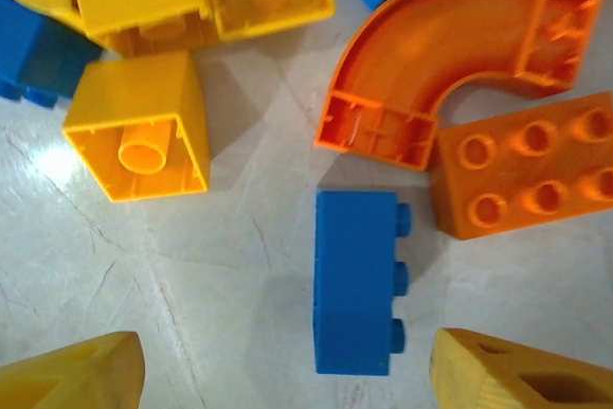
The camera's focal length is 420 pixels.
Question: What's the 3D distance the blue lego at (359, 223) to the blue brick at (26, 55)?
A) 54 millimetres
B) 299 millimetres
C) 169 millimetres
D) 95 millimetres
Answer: D)

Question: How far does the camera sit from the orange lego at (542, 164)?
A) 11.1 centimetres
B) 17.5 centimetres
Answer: A)

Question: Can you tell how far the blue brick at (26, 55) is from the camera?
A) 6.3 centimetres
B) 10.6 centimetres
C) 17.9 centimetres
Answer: B)

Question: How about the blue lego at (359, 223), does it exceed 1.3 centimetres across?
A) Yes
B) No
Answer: A)

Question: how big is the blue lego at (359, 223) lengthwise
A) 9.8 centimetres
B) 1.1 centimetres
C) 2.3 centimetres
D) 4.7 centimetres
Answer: D)

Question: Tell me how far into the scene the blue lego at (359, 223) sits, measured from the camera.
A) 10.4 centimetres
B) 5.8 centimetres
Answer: A)

